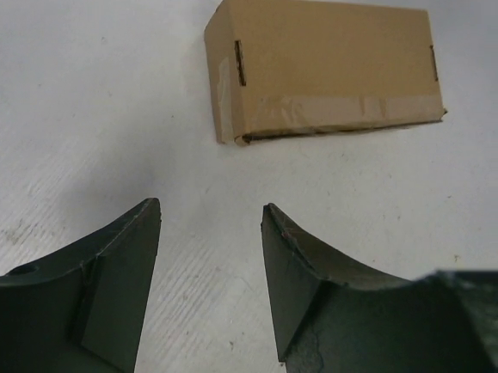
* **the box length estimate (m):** 0.18
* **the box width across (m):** 0.10
